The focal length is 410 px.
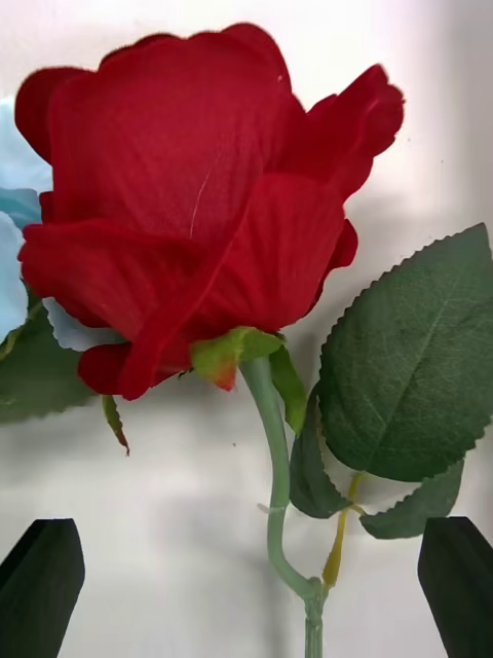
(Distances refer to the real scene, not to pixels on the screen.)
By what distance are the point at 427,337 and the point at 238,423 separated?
65 millimetres

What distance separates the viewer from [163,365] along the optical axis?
8.1 centimetres

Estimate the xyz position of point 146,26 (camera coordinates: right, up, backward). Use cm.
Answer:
(-2.9, 9.4, -12.3)

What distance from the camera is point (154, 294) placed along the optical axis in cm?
7.4

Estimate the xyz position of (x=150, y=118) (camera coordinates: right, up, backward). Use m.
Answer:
(-0.015, 0.034, -0.065)

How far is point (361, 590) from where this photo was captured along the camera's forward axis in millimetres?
140

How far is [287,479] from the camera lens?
0.362ft

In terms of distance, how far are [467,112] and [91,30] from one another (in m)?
0.119

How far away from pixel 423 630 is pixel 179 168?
6.69 inches

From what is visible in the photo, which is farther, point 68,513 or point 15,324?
point 68,513

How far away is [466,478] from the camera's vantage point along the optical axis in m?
0.135

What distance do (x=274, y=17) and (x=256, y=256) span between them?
3.84 inches

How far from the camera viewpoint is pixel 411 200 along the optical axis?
0.415 ft

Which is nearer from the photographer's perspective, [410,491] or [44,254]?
[44,254]

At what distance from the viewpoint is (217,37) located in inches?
2.63

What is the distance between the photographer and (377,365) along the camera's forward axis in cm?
10.5

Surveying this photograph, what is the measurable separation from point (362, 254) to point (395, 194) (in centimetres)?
2.1

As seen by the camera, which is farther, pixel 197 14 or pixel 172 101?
pixel 197 14

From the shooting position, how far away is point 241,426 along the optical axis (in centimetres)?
13.5

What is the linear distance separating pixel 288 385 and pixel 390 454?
32 millimetres

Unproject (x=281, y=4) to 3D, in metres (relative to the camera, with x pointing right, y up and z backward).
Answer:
(0.012, 0.099, -0.122)
